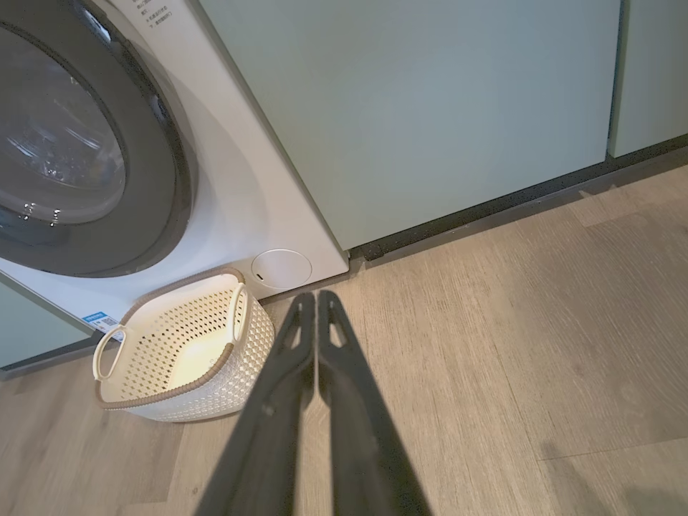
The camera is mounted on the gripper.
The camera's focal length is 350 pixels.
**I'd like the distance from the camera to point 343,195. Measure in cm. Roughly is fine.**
53 cm

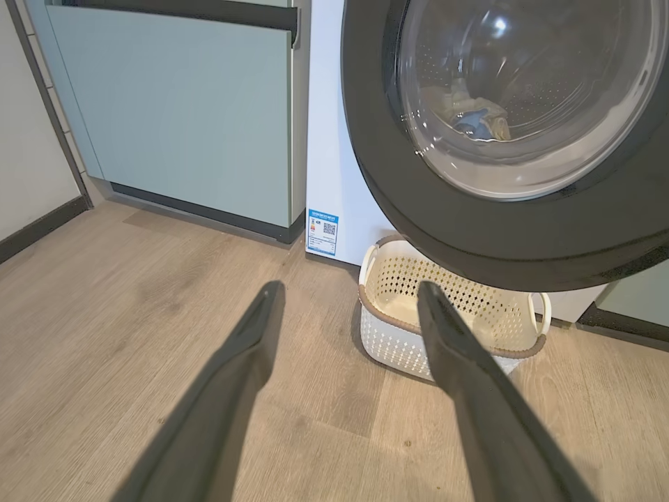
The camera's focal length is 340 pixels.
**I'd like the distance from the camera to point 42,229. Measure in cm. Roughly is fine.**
88 cm

